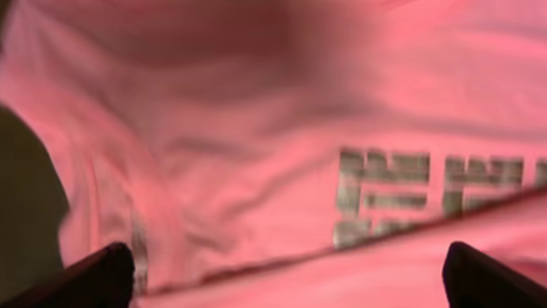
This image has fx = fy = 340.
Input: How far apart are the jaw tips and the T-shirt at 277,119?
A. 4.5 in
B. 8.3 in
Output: A
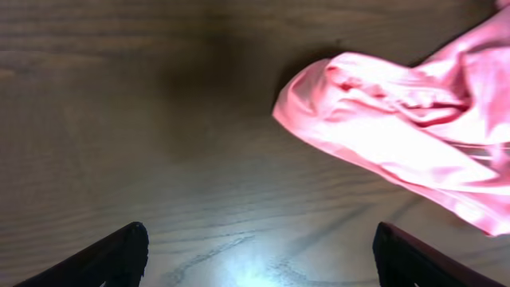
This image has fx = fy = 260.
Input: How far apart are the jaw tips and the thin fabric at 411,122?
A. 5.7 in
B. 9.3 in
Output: B
